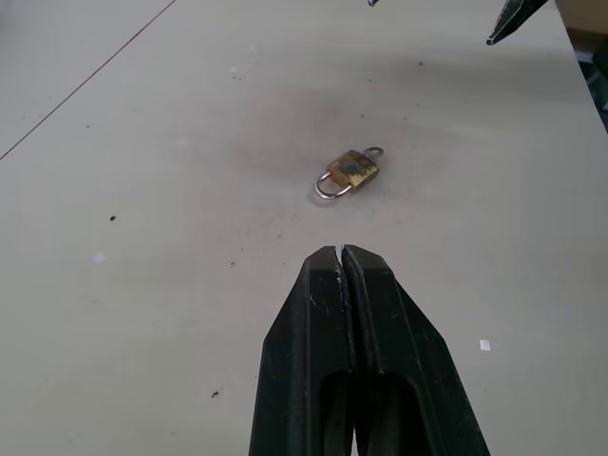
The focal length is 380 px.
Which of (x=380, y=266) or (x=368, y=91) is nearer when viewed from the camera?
(x=380, y=266)

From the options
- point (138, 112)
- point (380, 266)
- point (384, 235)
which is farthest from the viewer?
point (138, 112)

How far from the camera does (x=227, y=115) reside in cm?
27.2

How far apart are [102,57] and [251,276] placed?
0.255 metres

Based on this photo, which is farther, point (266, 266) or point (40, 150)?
point (40, 150)

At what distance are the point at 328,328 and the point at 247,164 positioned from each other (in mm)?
190

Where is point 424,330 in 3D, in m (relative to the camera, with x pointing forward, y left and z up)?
(0.067, -0.022, -0.018)

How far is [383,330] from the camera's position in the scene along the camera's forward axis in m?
0.064

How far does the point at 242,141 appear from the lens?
0.838 ft

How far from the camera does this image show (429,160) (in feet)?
0.822

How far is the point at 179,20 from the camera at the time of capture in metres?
0.361

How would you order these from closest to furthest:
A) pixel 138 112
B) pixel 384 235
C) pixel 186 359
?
pixel 186 359, pixel 384 235, pixel 138 112

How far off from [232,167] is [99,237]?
87mm

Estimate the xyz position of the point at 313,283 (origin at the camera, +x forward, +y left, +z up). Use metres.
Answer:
(0.075, -0.002, -0.011)

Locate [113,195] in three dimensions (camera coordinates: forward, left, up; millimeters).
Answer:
(221, 113, 20)

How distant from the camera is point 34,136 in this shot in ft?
0.827

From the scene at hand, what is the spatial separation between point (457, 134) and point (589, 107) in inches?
4.91

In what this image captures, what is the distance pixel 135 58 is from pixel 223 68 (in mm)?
78

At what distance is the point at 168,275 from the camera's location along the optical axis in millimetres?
189

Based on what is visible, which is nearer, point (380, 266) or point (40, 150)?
point (380, 266)

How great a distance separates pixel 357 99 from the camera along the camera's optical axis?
0.291m

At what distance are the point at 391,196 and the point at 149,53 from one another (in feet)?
0.809

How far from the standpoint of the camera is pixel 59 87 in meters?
0.286
